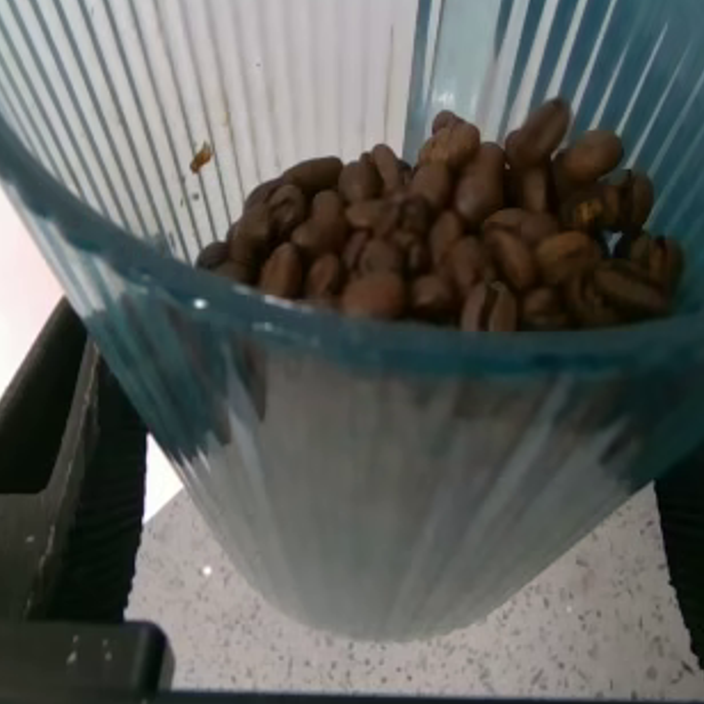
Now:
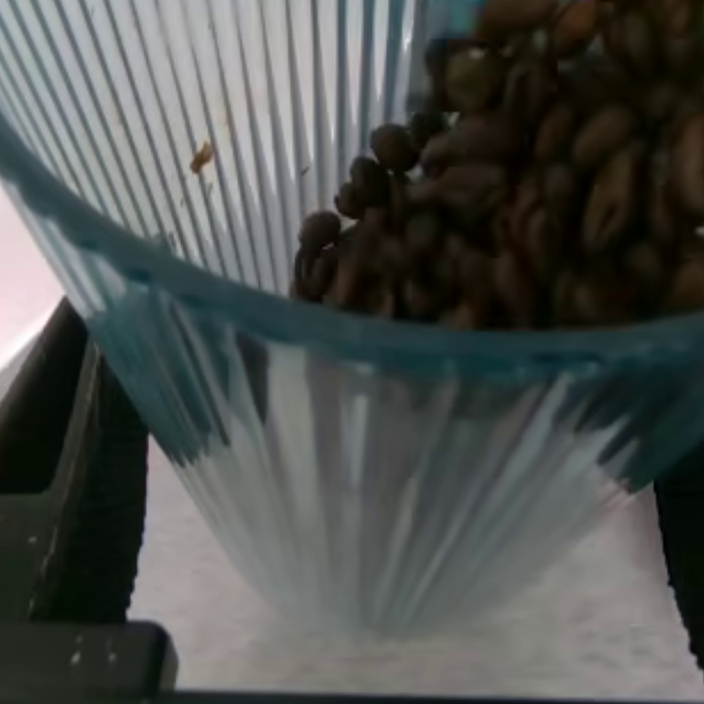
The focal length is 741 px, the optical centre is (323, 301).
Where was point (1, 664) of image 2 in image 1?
on the gripper
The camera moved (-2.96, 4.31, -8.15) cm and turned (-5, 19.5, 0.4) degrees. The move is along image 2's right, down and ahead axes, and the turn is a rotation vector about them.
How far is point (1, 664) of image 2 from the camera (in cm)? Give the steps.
Same point in image 1: it moves with the camera, so can't triangulate
Estimated depth ~ 6.0 cm
